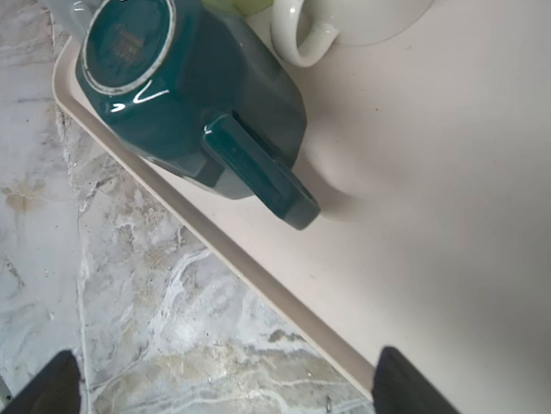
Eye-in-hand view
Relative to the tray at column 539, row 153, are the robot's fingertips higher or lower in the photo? In the photo, the robot's fingertips appear lower than the tray at column 539, row 153.
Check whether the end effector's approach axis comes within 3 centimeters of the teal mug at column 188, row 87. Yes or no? No.
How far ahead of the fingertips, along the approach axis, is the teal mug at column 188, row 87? Roughly 74 millimeters ahead of the tips.
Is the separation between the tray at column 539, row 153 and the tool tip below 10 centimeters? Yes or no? No.
